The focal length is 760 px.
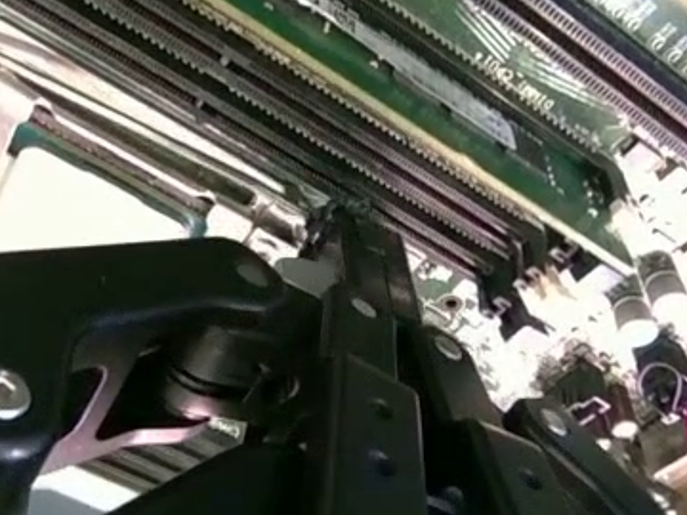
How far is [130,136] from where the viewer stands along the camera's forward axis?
0.495 ft

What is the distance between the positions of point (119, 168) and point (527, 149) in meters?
0.08

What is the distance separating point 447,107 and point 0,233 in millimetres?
102

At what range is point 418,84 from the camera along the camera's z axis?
0.401 ft

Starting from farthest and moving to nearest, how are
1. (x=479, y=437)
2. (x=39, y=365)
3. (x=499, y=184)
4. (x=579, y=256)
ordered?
1. (x=579, y=256)
2. (x=499, y=184)
3. (x=479, y=437)
4. (x=39, y=365)

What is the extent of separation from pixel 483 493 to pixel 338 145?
8.1cm

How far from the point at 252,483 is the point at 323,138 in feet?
0.27

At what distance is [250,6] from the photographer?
0.350 ft

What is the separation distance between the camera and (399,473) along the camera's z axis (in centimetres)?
8.3

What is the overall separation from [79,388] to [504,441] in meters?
0.06

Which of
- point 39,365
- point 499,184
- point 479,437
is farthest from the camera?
point 499,184

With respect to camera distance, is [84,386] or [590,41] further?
[590,41]

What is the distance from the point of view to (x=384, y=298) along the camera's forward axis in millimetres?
129

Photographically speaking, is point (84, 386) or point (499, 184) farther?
point (499, 184)

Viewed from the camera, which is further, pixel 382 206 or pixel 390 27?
pixel 382 206

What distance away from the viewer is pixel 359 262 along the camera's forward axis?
13.7 cm

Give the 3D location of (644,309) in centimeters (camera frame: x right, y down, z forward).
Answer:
(6.6, 1.2, 17.0)

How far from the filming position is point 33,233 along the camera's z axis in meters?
0.16

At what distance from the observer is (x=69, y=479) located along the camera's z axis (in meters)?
0.23

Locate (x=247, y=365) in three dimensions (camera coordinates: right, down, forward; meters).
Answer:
(-0.014, 0.016, 0.110)

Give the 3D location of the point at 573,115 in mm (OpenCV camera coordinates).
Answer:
(44, -27, 148)

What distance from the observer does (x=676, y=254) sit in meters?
0.17
